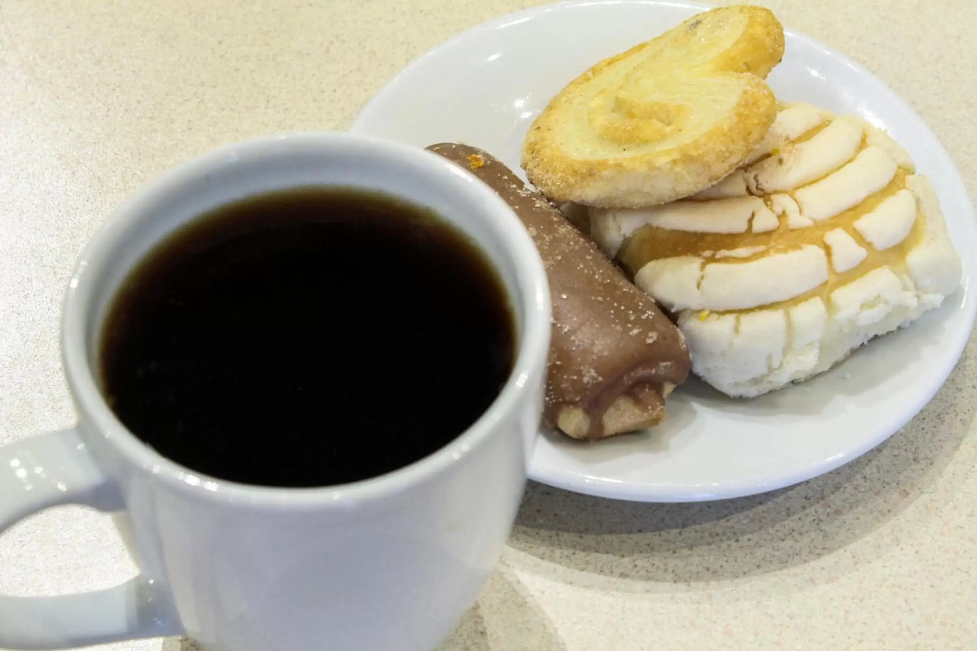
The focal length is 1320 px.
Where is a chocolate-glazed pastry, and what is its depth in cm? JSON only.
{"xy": [589, 321], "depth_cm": 33.9}
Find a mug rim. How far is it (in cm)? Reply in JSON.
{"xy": [339, 491], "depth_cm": 21.4}
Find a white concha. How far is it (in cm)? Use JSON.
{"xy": [790, 254], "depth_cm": 34.5}
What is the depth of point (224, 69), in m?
0.467
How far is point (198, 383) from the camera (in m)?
0.241
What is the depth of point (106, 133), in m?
0.445
